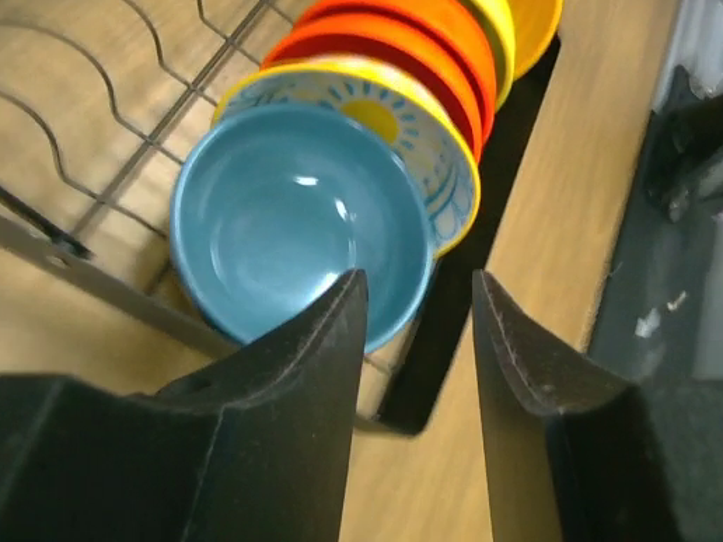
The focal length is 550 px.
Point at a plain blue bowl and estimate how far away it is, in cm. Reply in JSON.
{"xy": [293, 196], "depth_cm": 25.2}
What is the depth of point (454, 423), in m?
0.325
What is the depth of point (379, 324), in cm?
24.3
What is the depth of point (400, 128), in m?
0.236
